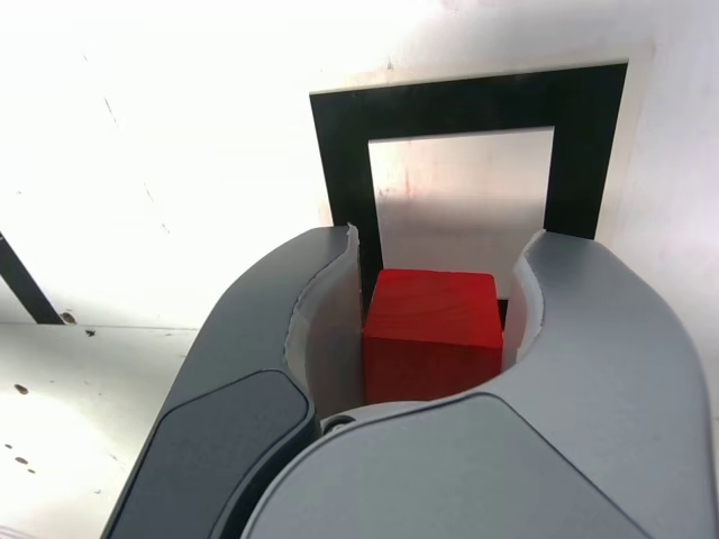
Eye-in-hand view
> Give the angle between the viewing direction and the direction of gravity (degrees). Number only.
37
